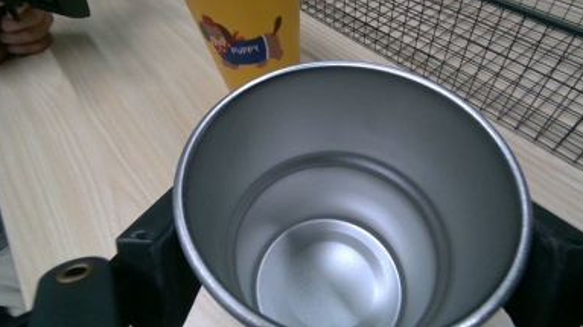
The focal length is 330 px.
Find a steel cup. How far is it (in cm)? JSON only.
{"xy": [349, 215], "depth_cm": 12.6}
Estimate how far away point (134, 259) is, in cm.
6.5
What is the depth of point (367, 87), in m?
0.093
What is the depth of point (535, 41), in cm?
28.1
